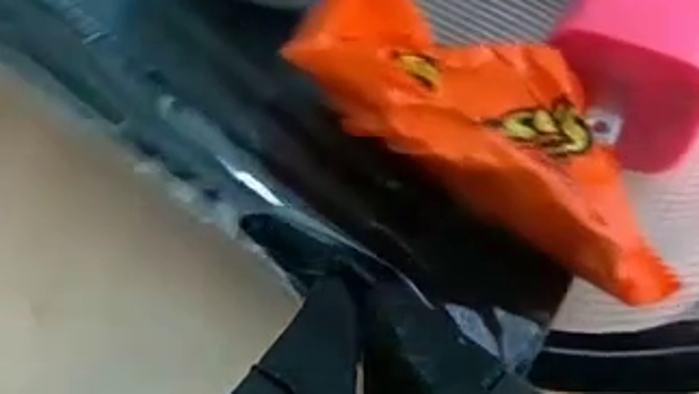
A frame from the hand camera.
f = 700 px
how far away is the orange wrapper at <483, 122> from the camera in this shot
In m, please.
0.111
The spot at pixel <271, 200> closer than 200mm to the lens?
Yes.
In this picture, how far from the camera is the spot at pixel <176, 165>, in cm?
12.4
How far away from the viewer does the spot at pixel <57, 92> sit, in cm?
13.2
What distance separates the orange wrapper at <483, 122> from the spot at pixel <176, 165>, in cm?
5.4
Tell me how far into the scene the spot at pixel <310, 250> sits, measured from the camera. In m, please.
0.114
